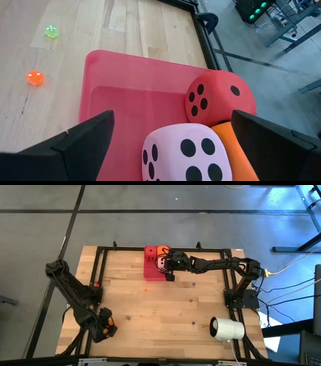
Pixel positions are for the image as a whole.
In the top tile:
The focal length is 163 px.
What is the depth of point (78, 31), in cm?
29.0
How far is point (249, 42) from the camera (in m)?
2.598
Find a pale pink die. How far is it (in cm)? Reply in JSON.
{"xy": [183, 150], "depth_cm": 16.1}
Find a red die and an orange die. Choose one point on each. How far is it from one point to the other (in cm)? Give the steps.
Red die: at (215, 95), depth ≈ 23.3 cm
Orange die: at (235, 154), depth ≈ 19.3 cm
Difference in the image plane ≈ 6.9 cm
Depth difference = 23.3 - 19.3 = 4.0 cm
Straight-line distance = √(difference in the image plane² + depth difference²) = √(6.9² + 4.0²) = 8.0 cm
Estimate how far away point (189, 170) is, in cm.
15.5
